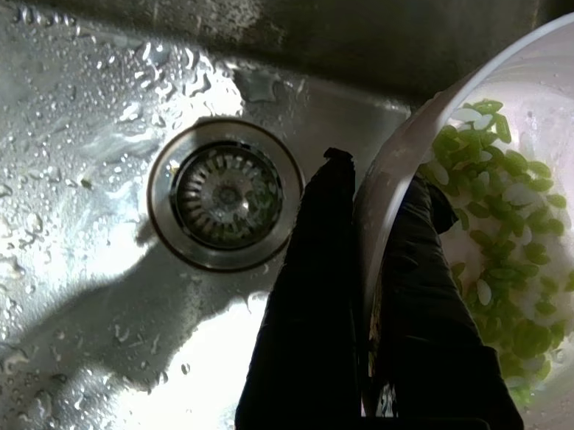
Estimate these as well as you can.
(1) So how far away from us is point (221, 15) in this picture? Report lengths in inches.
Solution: 13.3 inches
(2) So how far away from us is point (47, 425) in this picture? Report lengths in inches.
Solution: 15.1 inches
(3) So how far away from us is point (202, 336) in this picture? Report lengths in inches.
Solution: 15.5 inches
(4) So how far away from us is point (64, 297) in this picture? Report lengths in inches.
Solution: 15.0 inches
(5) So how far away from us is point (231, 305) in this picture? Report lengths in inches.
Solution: 15.5 inches
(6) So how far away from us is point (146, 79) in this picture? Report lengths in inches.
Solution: 15.2 inches
